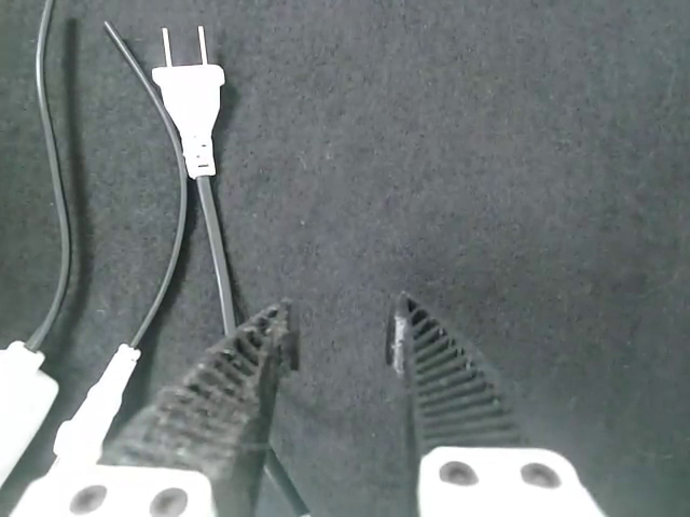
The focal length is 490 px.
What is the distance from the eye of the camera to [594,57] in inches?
7.03

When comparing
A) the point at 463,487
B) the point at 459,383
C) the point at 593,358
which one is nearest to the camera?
the point at 463,487

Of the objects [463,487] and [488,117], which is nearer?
[463,487]

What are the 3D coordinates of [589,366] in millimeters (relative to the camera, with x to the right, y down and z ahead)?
(88, 40, 173)

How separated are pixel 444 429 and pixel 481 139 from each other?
0.12m

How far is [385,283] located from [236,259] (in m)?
0.06

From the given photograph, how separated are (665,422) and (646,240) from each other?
64 mm

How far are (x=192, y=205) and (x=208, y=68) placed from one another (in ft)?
0.16

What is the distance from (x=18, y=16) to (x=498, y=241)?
198 mm

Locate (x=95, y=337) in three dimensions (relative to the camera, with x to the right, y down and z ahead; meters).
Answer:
(-0.088, 0.031, 0.178)

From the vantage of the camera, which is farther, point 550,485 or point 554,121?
point 554,121

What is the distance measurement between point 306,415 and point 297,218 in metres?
0.07

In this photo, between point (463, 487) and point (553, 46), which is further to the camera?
point (553, 46)

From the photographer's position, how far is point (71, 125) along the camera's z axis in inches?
7.17

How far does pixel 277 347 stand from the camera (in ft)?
0.38

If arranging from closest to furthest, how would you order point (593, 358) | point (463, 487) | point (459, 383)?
point (463, 487) < point (459, 383) < point (593, 358)

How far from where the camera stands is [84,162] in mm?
181

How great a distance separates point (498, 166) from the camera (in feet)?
0.58

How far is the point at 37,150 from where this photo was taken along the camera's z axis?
182mm

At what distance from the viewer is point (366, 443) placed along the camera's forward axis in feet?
0.57

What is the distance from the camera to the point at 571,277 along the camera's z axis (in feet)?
0.57

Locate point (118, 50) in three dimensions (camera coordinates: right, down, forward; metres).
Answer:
(-0.082, -0.075, 0.183)

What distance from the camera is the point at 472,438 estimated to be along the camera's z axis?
0.280ft
